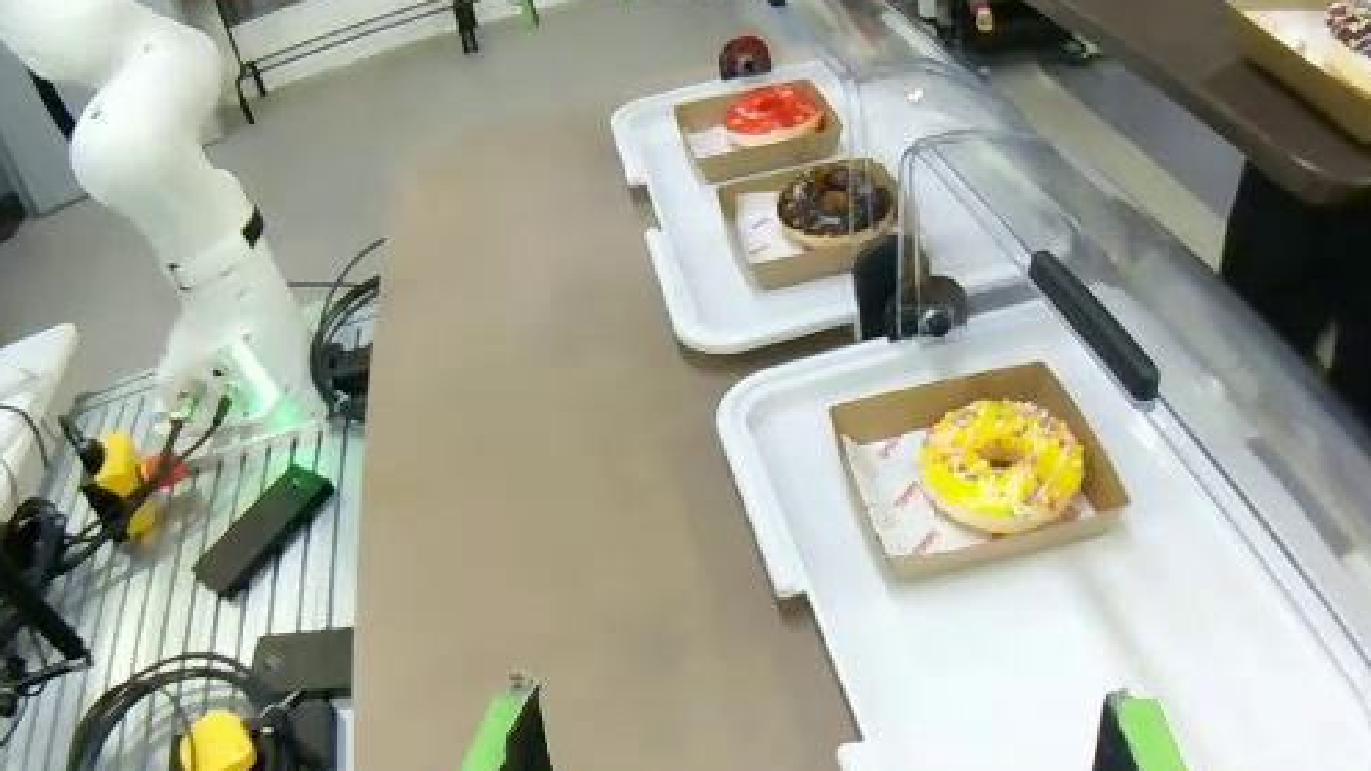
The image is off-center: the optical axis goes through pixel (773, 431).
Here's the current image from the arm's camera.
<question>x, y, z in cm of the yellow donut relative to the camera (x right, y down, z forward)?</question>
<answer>(13.2, 1.7, 56.9)</answer>
